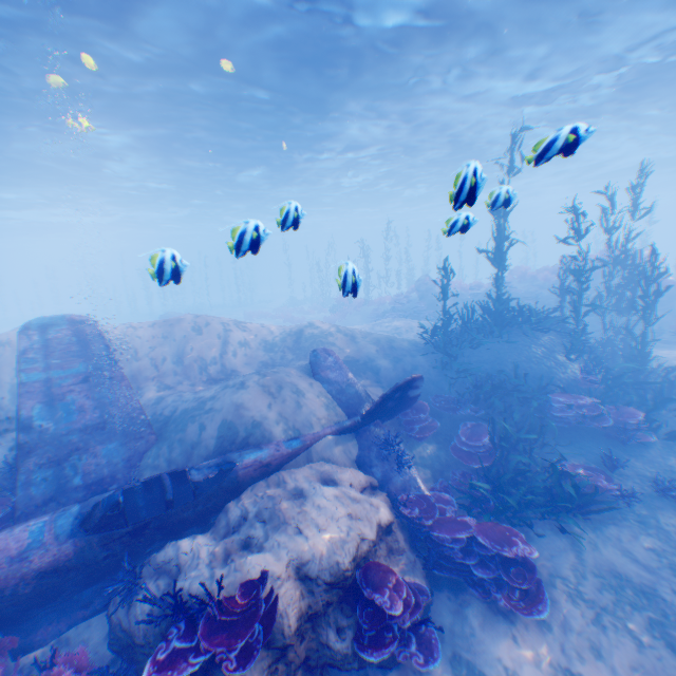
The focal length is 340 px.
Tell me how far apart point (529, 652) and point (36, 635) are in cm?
809

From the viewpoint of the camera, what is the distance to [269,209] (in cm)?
4572

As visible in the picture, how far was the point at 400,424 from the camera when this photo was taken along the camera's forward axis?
9.87 metres

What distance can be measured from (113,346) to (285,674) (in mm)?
10817

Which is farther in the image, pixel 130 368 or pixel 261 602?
pixel 130 368

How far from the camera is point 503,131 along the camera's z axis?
73.8ft

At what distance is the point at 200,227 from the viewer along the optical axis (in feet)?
192

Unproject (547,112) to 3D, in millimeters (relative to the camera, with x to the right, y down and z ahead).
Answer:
(12338, -13271, 19891)

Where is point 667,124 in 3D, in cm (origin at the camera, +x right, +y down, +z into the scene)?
(2266, -1473, 2328)

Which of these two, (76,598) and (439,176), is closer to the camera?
(76,598)

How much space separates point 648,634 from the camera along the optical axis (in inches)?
223

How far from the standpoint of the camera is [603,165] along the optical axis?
33875 mm

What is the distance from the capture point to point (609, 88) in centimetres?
1738

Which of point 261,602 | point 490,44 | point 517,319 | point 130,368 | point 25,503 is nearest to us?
point 261,602

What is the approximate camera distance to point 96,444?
307 inches

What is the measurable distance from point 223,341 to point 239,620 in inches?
366

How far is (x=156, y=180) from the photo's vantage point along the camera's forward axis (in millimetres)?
28109

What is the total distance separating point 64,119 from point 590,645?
2622 centimetres

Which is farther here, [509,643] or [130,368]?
[130,368]

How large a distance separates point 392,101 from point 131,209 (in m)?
34.9

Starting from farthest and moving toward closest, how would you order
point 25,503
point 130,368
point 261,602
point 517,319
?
1. point 517,319
2. point 130,368
3. point 25,503
4. point 261,602

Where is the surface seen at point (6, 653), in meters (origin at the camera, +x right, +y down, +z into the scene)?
(-5.25, 5.00, 5.36)

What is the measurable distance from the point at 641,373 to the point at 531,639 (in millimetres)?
10243
